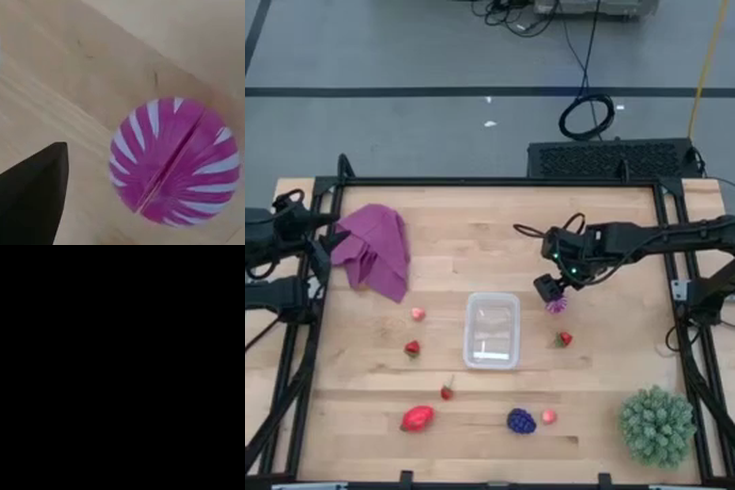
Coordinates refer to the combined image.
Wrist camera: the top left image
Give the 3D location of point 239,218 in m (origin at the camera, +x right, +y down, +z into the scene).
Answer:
(0.057, 0.047, 0.171)

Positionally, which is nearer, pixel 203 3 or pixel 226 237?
pixel 203 3

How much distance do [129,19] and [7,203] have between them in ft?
0.390

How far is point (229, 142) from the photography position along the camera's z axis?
0.135m

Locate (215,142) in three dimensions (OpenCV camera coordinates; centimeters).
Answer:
(3.6, 0.7, 13.2)

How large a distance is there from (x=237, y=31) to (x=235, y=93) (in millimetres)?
28

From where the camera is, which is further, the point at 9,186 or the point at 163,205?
the point at 163,205

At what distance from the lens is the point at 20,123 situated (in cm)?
19.9

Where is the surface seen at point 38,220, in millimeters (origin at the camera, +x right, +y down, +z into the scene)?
(-19, 23, 83)

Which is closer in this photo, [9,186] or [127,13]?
[9,186]

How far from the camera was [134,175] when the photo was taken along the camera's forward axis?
139 mm

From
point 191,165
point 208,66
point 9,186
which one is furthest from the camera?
point 208,66

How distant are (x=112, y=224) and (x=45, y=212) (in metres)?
0.116

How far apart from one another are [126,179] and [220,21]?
8.0 cm

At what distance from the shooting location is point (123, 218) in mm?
193

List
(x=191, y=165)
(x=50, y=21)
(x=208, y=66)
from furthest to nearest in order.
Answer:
(x=50, y=21)
(x=208, y=66)
(x=191, y=165)

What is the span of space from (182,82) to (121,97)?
3.2 centimetres

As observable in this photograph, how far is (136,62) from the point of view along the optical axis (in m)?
0.168

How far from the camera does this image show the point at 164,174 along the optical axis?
0.440 feet

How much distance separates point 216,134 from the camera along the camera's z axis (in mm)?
133

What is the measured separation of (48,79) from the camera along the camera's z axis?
18.7cm

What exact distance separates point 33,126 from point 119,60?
0.064 meters

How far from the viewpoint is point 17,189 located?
0.242ft
